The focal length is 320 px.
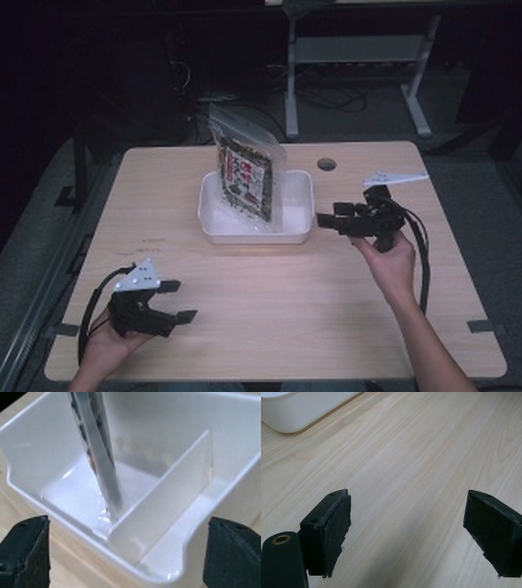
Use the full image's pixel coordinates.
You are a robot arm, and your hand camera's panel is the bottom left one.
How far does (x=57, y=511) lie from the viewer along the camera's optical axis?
1.102ft

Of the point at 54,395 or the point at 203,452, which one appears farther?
the point at 54,395

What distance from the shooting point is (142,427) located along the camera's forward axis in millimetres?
334

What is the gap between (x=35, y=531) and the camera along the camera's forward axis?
85 mm

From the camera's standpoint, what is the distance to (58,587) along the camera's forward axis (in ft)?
0.89

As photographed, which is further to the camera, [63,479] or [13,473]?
[63,479]

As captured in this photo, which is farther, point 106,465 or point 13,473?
point 13,473

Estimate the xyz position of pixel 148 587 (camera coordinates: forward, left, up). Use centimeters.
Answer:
(21.5, -1.2, -6.7)

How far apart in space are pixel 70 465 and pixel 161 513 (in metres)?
0.16

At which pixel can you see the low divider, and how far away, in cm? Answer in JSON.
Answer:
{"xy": [167, 497], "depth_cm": 25.9}

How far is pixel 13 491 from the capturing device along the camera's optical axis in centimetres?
38.9

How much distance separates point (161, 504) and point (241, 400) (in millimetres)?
95

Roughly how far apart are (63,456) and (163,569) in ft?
0.62

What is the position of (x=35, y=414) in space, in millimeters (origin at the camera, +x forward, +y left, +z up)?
(332, 101, 80)

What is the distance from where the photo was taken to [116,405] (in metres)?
0.34

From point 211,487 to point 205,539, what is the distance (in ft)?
0.41

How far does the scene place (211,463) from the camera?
29.4 cm

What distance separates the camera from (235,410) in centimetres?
24.9
